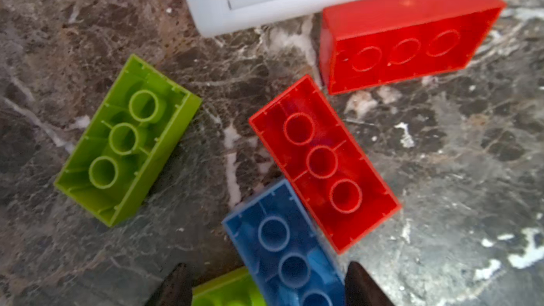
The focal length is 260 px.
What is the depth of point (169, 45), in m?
0.14
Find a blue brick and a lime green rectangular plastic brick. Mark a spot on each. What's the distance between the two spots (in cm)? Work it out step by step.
Blue brick: at (269, 226), depth ≈ 11.1 cm
Lime green rectangular plastic brick: at (146, 111), depth ≈ 12.2 cm
Offset across the image ≈ 7.3 cm
Depth offset = 12.2 - 11.1 = 1.1 cm
Straight-line distance = sqrt(offset across the image^2 + depth offset^2) = sqrt(7.3^2 + 1.1^2) = 7.4 cm
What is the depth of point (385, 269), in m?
0.13
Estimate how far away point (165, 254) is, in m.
0.13
